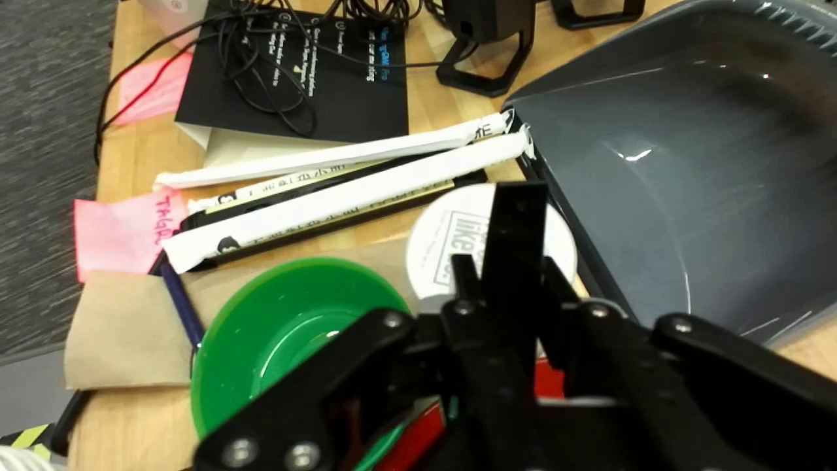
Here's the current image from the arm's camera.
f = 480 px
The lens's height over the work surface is 28.7 centimetres.
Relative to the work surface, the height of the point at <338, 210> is 2.1 centimetres.
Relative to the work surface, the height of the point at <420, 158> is 1.5 centimetres.
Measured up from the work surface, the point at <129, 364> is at 2.0 centimetres.
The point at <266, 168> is 2.1 centimetres above the work surface.
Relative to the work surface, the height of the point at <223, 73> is 5.0 centimetres.
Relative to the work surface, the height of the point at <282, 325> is 1.8 centimetres.
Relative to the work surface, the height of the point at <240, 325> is 4.2 centimetres.
